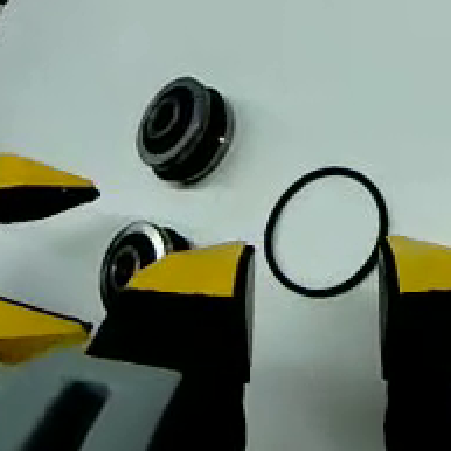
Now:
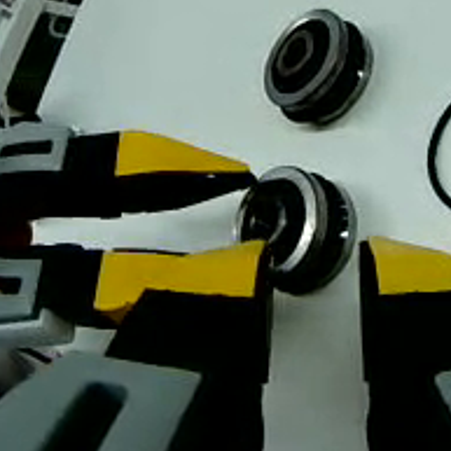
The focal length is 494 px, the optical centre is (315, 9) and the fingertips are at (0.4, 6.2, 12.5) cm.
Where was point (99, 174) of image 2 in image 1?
out of view
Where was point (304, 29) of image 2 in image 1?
[173, 95]
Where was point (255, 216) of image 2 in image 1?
[116, 264]
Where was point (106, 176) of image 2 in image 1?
out of view
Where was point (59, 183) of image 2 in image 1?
out of view
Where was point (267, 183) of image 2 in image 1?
[128, 236]
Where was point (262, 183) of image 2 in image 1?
[124, 236]
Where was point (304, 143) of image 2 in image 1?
[167, 199]
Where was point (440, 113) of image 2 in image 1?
[281, 193]
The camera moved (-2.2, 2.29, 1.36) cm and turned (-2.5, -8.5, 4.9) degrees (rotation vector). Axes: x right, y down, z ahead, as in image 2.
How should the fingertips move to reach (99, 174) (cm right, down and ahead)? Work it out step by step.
In image 1: out of view, so can't triangulate
Depth by eye: about 15.2 cm
Right of the camera: about -7.4 cm
Down from the camera: about 5.7 cm
From the fingertips = (right, down, depth) - fingertips = (-7.4, 5.7, 15.2) - (0.4, 6.2, 12.5) = (-7.8, -0.5, 2.7) cm
Is that point where the fingertips would close? no
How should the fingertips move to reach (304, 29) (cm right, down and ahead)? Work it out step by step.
In image 1: (173, 95)
Lens distortion: too large to triangulate
Depth by eye: about 19.4 cm
Right of the camera = (x - centre x) * depth / focal length = (304 - 315) * 19.4 / 494 = -0.4 cm
Down from the camera = (y - centre y) * depth / focal length = (29 - 9) * 19.4 / 494 = 0.8 cm
From the fingertips = (right, down, depth) - fingertips = (-0.4, 0.8, 19.4) - (0.4, 6.2, 12.5) = (-0.8, -5.4, 6.9) cm
Is that point where the fingertips would close? no
